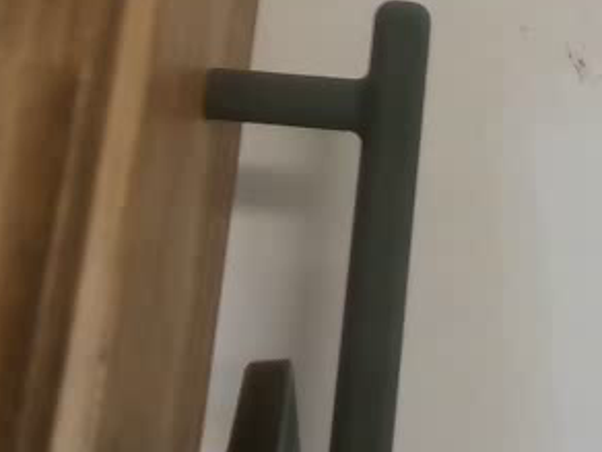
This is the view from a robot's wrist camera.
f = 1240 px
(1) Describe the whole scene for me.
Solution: A dark bar-style handle is attached to a brown surface on the left by a short post. Behind it is a plain pale surface with a small dark mark near the upper right. A dark tapered piece pokes up from the bottom edge, between the brown surface and the bar.
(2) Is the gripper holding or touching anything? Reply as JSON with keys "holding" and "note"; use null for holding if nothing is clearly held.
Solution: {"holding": null, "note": "no clear grasp or contact visible"}
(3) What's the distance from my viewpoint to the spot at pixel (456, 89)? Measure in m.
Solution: 0.378
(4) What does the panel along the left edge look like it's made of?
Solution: It looks like brown wood.
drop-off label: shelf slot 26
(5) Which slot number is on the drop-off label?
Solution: The drop-off label says slot 26.
